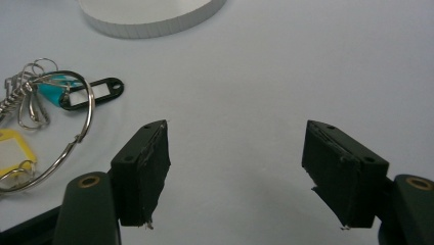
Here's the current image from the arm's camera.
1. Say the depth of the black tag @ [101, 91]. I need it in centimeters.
17.7 centimeters.
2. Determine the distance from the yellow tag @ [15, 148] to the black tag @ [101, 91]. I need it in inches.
2.7 inches.
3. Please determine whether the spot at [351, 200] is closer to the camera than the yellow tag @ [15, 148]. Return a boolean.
True
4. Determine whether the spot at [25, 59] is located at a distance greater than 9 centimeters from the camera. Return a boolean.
True
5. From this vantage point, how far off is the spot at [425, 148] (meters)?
0.139 meters.
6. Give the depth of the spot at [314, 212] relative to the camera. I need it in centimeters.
12.3 centimeters.
